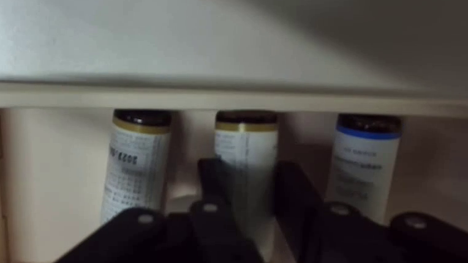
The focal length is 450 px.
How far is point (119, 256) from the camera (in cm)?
10.4
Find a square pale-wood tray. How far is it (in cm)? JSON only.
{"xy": [168, 97], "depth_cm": 16.5}
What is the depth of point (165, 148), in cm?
17.7
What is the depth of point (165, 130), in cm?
17.4
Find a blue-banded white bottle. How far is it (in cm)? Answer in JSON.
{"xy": [361, 162], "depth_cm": 17.3}
